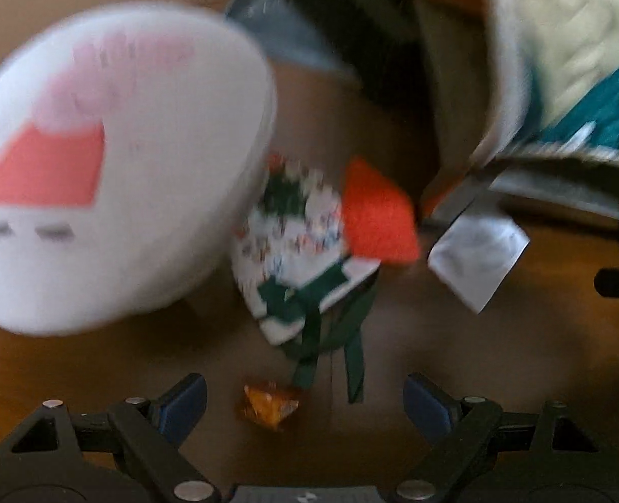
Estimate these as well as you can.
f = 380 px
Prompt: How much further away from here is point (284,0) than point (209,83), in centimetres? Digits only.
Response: 26.0

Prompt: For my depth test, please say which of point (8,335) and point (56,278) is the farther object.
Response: point (8,335)

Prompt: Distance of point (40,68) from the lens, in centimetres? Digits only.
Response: 20.2

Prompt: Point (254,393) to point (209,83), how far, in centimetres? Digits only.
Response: 23.7

